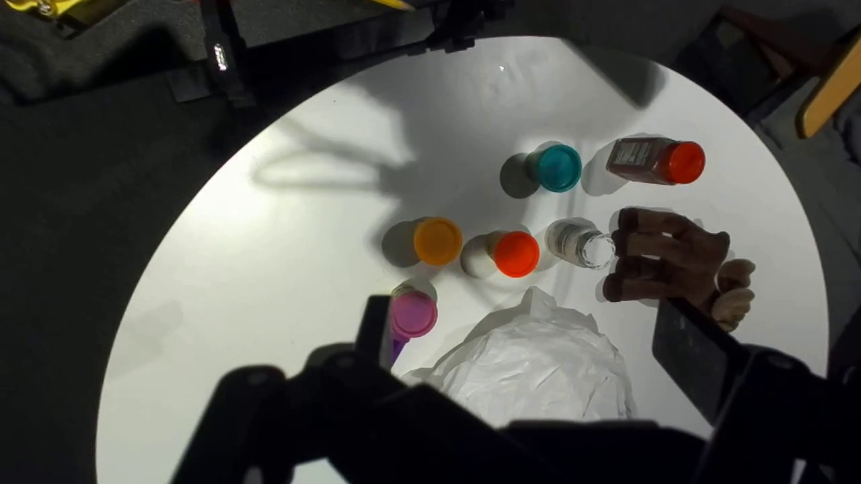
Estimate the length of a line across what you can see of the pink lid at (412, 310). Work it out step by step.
True span ≈ 4.9 cm
Edges: (410, 292), (416, 337)
Span in the image = sqrt((416 - 410)^2 + (337 - 292)^2) = 45 px
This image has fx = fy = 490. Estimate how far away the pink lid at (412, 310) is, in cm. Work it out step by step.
Distance from the camera = focal length * true span / span in the image = 490 * 4.9 / 45 = 53.4 cm
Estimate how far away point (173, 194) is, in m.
1.145
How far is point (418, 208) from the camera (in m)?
0.554
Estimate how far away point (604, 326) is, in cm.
64.5
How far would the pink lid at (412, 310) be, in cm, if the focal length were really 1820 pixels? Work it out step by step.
Distance from the camera = focal length * true span / span in the image = 1820 * 4.9 / 45 = 198.2 cm
